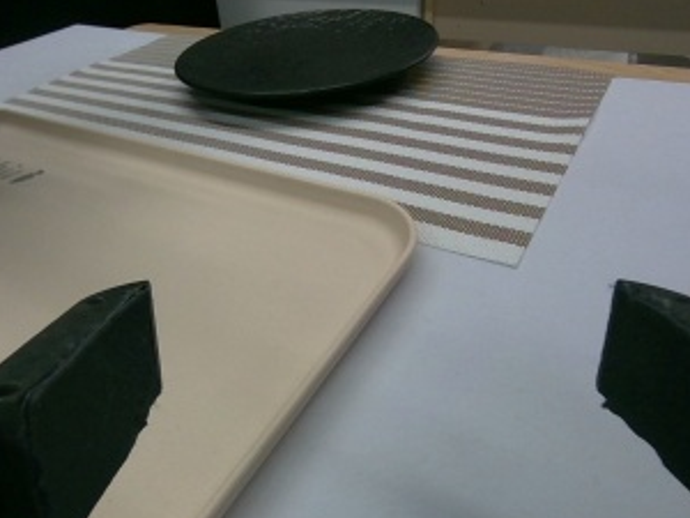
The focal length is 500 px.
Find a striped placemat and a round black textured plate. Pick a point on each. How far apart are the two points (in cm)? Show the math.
Striped placemat: at (456, 143), depth ≈ 29.4 cm
Round black textured plate: at (300, 54), depth ≈ 42.2 cm
Difference in the image plane ≈ 14.7 cm
Depth difference = 42.2 - 29.4 = 12.8 cm
Straight-line distance = √(difference in the image plane² + depth difference²) = √(14.7² + 12.8²) = 19.5 cm
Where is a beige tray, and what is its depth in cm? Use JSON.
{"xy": [270, 254], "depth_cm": 22.5}
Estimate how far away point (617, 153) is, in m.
0.27
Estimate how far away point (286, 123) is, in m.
0.34
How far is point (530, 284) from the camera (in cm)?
20.0
